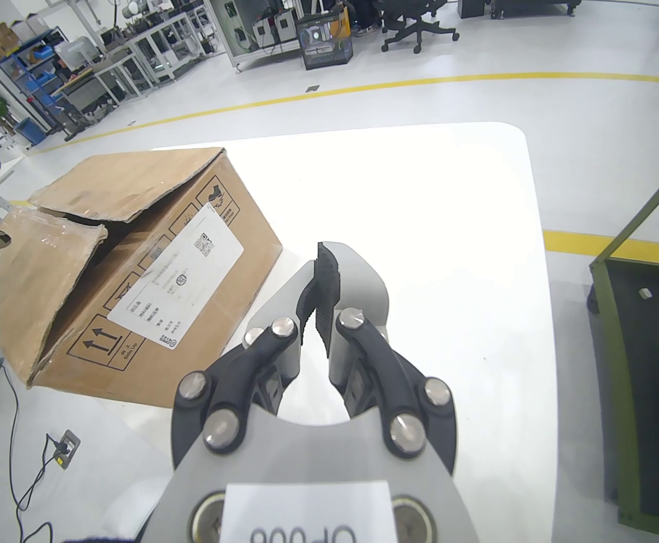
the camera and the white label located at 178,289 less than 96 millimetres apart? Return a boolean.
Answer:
False
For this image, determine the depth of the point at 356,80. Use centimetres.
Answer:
207 centimetres
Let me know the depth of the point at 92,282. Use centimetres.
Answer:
18 centimetres
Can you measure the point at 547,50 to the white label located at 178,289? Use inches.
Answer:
113 inches
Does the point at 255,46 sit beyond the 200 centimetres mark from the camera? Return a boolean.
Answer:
True
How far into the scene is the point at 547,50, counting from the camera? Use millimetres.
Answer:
1659 millimetres
